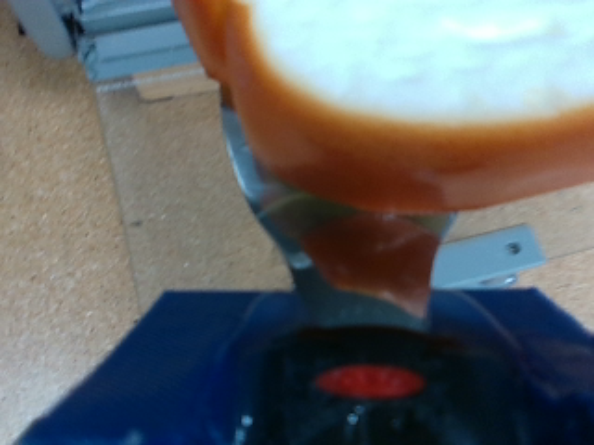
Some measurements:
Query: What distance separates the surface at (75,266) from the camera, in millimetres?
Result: 336 mm
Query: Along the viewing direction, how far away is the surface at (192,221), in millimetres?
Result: 348 mm
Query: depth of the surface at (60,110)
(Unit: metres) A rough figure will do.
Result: 0.36 m
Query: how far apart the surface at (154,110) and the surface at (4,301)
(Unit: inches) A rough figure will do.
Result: 6 in
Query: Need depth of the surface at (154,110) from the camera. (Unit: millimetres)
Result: 369 mm
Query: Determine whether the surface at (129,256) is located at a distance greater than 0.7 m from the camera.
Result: nope
